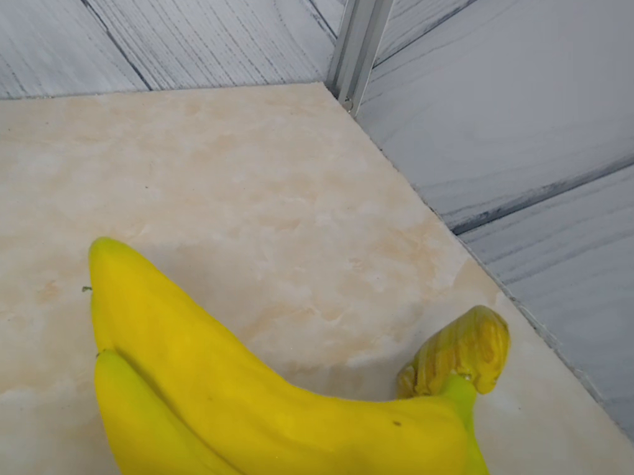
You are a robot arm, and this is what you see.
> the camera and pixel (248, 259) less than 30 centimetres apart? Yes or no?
Yes
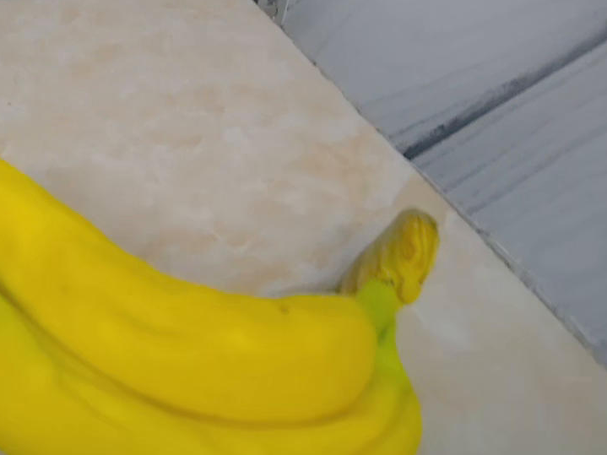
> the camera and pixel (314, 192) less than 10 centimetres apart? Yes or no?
No
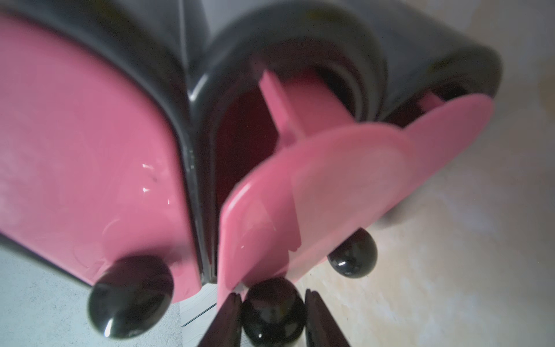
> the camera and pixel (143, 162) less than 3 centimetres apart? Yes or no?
No
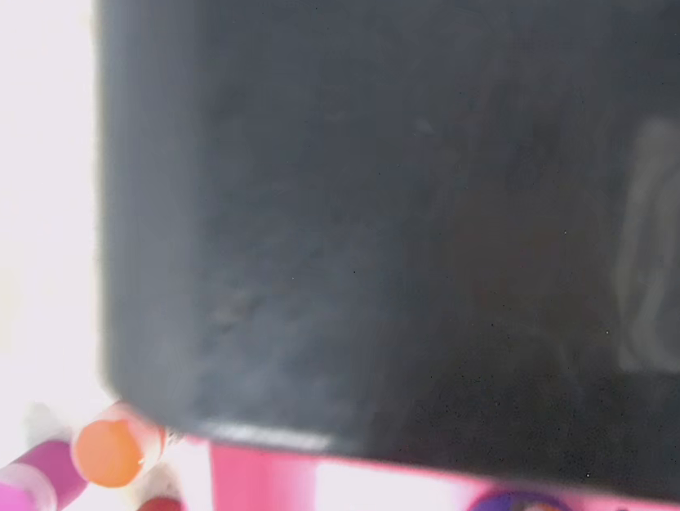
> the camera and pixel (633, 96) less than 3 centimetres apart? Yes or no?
No
